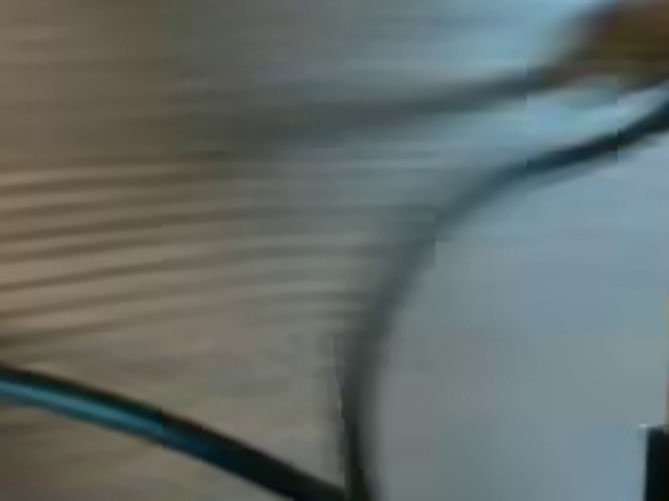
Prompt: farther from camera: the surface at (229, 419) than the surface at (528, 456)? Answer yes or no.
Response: no

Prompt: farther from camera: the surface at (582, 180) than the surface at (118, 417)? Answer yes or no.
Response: yes

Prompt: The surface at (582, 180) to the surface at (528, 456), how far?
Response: 5 cm

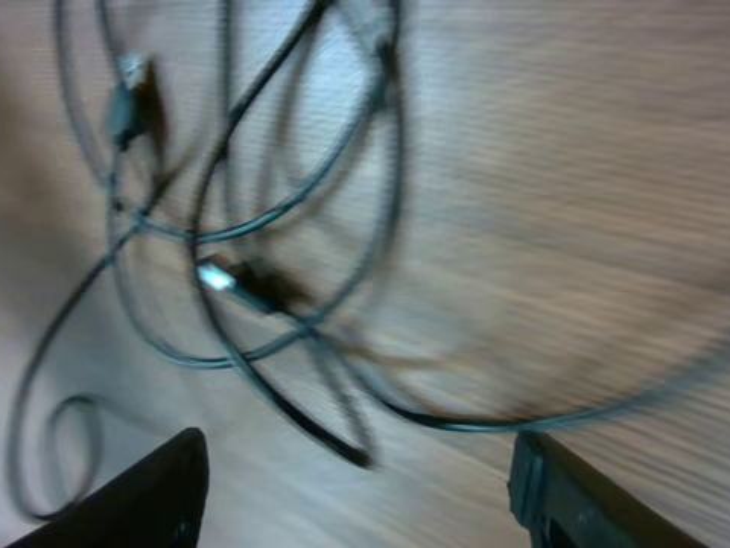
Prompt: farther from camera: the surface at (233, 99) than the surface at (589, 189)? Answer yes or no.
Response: yes

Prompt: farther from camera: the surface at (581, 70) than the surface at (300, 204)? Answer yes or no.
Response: no

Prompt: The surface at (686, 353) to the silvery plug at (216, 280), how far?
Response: 15 cm

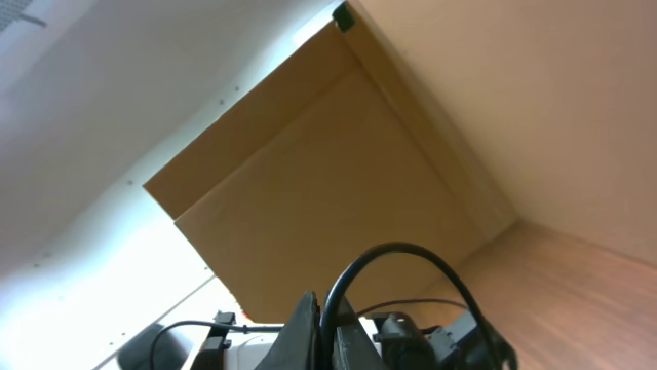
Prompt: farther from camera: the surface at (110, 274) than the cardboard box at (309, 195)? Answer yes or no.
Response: yes

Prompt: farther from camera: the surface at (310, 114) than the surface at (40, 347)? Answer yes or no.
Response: no

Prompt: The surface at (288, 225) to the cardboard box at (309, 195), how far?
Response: 10 cm

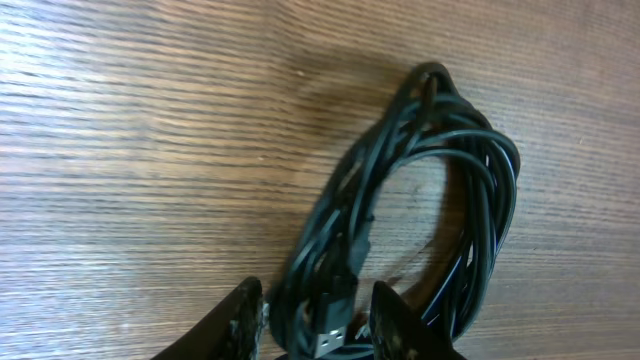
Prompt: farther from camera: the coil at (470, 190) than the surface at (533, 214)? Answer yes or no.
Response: no

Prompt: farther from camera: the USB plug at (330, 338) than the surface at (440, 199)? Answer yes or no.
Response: no

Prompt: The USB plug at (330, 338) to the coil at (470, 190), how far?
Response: 8 cm

